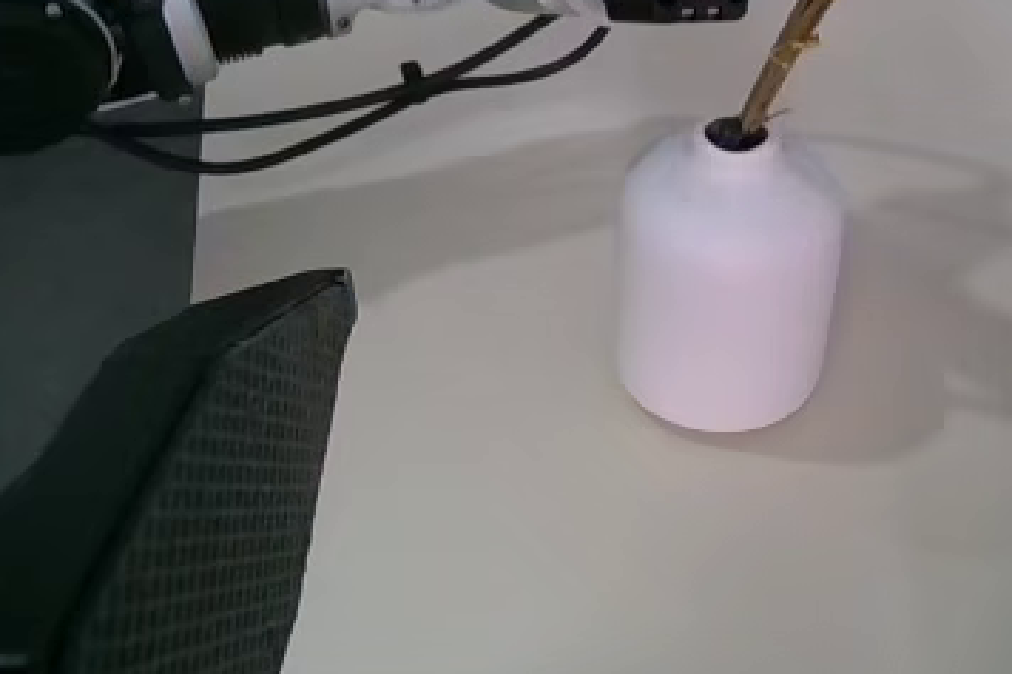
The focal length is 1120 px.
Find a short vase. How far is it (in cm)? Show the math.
Pixel: (726, 271)
Edges: (729, 430), (735, 118)
Apparent size = √((735 − 729)² + (430 − 118)²) = 312 px
True size ≈ 10.6 cm
Depth = focal length × true size ÷ apparent size = 1120 × 10.6 ÷ 312 = 38.1 cm
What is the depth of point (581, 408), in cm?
39.5
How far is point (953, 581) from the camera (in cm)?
34.6
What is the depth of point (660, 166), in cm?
35.7
